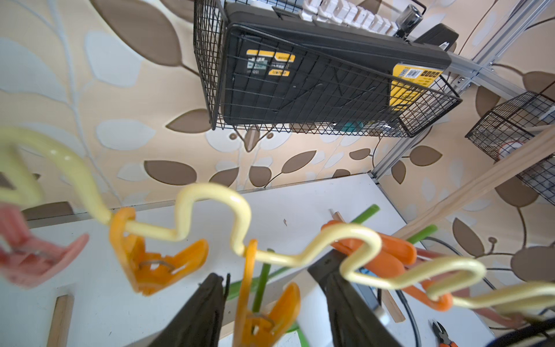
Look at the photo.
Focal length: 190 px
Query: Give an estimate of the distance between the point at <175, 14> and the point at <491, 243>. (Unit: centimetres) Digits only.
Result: 89.5
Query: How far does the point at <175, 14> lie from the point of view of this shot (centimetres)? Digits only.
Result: 24.2
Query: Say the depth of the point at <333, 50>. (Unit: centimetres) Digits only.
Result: 15.6
